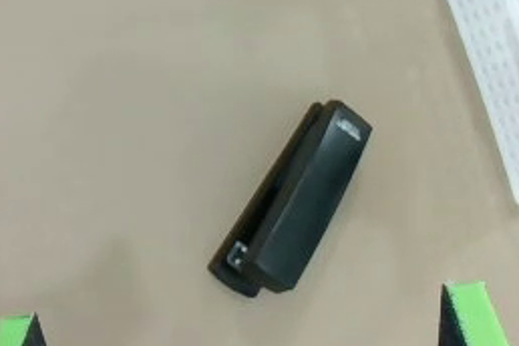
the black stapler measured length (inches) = 4.7
